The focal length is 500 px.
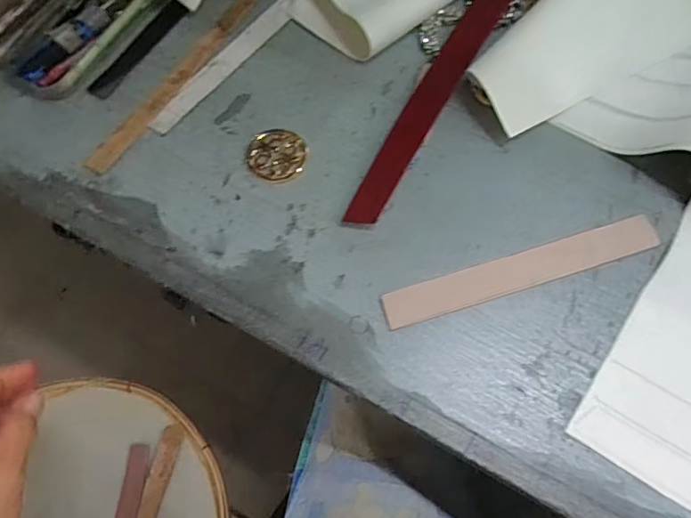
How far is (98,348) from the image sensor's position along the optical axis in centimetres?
107.2

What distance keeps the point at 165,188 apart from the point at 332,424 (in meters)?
0.26

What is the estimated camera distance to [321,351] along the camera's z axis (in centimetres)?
33.3

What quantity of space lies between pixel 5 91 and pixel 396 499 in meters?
0.47

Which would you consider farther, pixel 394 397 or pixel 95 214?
pixel 95 214

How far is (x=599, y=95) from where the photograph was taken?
387mm

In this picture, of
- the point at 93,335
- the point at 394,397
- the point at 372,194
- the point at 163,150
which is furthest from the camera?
the point at 93,335

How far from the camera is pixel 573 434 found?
0.30 metres

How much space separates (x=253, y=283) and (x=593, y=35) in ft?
1.05

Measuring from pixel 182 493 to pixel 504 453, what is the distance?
13.93 inches

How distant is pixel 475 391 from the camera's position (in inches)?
12.45

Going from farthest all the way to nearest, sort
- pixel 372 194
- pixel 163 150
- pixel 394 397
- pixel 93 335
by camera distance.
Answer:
pixel 93 335, pixel 163 150, pixel 372 194, pixel 394 397

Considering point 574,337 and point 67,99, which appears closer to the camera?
point 574,337

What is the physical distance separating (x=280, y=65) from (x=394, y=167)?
14.4 cm

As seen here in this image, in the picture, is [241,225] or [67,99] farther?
[67,99]

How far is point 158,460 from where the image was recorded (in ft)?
1.70

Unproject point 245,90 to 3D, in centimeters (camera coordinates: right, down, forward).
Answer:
(-8.2, -13.8, 41.2)

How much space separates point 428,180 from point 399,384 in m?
0.15

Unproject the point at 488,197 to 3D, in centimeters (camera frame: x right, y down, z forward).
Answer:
(10.5, -4.6, 36.5)

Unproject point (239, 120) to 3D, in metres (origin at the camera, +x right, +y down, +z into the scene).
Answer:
(-0.084, -0.111, 0.402)

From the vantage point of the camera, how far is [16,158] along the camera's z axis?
0.40 meters

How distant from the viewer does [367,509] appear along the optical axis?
41.3cm

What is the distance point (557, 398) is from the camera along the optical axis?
31.0cm
